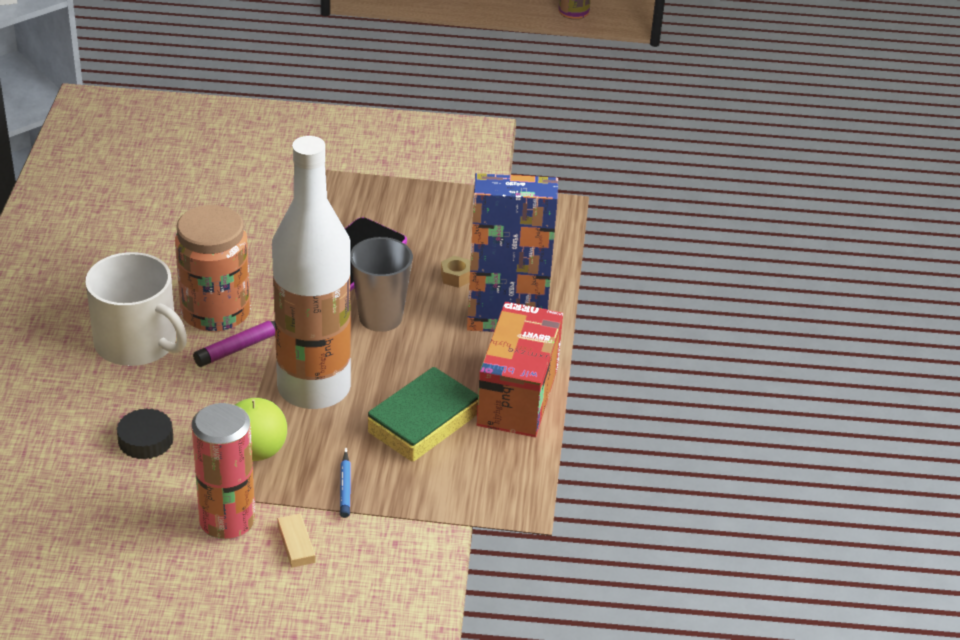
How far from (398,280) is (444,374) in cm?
11.7

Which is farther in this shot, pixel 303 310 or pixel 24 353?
pixel 24 353

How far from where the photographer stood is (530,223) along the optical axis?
6.061ft

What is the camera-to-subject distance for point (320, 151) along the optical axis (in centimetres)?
166.7

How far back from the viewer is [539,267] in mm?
1884

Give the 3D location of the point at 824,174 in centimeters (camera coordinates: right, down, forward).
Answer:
(65.1, -27.5, 339.2)

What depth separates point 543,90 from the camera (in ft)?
11.717

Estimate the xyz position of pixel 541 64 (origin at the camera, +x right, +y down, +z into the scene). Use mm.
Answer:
(125, -519, 3645)

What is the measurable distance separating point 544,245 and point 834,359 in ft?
4.080

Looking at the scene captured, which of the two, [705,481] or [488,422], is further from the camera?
[705,481]

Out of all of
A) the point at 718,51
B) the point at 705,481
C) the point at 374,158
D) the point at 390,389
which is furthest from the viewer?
the point at 718,51

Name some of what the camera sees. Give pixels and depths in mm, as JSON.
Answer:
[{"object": "can", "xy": [223, 470], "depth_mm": 1636}, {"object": "marker", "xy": [234, 343], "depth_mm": 1889}]

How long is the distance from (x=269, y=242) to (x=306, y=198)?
36.4 cm

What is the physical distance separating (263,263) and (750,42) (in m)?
1.973

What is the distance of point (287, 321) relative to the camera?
69.80 inches

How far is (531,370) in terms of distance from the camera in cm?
178.5

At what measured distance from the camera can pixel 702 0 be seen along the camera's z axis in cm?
387.0

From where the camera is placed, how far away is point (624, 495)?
2.722m
